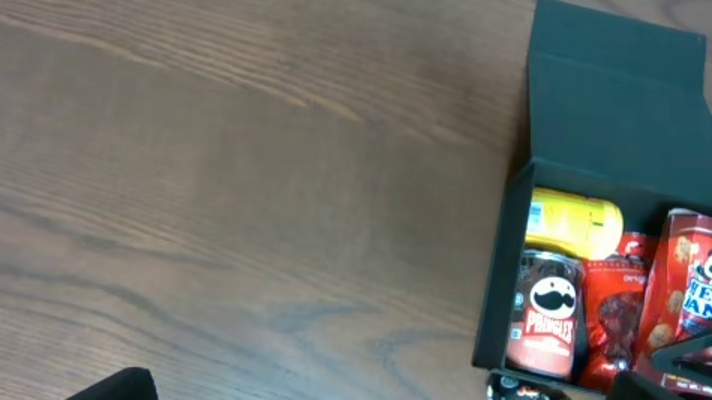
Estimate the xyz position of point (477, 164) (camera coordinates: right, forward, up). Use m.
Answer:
(0.127, 0.504, 0.037)

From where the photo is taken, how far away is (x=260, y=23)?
552 mm

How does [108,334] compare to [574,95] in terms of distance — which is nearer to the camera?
[108,334]

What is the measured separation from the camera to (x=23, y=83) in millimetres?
530

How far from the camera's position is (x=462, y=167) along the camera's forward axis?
19.81 inches

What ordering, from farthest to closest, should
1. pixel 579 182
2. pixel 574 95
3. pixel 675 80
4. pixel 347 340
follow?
pixel 675 80 → pixel 574 95 → pixel 347 340 → pixel 579 182

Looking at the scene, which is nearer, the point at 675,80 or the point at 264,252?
the point at 264,252

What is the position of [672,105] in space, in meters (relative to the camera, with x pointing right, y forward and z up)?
(0.335, 0.503, 0.100)

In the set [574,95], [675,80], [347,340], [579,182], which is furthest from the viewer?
[675,80]

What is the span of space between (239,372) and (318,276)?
0.374 feet

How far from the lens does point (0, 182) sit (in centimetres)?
49.9

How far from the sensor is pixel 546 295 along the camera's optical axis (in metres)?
0.398

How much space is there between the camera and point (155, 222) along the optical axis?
486 mm

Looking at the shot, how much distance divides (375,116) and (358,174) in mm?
68

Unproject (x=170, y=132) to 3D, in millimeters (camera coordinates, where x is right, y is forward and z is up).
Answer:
(-192, 514, 69)

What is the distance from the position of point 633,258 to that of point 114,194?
50.8 cm

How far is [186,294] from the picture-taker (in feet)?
1.529

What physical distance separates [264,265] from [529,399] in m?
0.272

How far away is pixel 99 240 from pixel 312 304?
0.715 feet

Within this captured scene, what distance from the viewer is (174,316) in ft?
1.509

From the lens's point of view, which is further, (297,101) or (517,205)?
(297,101)

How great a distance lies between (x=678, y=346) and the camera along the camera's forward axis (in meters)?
0.353

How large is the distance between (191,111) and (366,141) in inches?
7.34
